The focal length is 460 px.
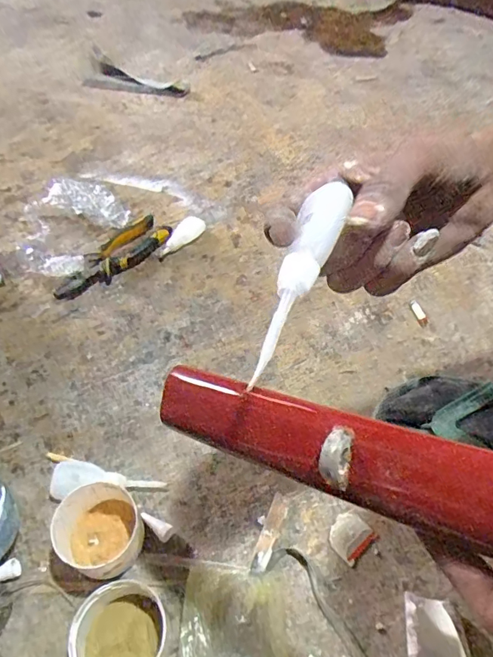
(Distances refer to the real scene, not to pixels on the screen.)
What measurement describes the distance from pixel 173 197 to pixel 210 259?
147 millimetres

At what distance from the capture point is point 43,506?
0.417 meters

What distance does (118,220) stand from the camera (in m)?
0.649

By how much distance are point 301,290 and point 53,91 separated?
3.000 feet

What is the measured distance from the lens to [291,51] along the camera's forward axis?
107.6cm

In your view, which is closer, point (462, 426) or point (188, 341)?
point (462, 426)

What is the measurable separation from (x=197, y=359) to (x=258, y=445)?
0.954 feet

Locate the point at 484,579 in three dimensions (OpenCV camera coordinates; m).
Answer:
(0.092, 0.098, 0.177)

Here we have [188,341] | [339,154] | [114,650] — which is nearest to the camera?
[114,650]

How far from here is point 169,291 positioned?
1.903 ft

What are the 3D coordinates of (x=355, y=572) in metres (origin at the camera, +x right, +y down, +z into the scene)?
(0.093, 0.207, 0.387)

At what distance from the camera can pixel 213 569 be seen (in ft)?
1.248

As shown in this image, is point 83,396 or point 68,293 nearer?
point 83,396

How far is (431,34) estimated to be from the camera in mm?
1176

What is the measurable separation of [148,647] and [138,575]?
0.055 metres

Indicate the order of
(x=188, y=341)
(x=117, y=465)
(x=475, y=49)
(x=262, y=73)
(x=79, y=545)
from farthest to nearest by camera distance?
(x=475, y=49)
(x=262, y=73)
(x=188, y=341)
(x=117, y=465)
(x=79, y=545)

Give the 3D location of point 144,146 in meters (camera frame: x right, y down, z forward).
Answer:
(-0.174, -0.311, 0.778)

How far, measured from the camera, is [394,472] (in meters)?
0.193

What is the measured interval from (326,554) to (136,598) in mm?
161

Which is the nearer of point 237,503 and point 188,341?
point 237,503

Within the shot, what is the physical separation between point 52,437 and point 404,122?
2.760 ft

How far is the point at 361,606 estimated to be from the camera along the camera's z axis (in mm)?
374

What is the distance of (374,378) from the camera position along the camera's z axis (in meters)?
0.506
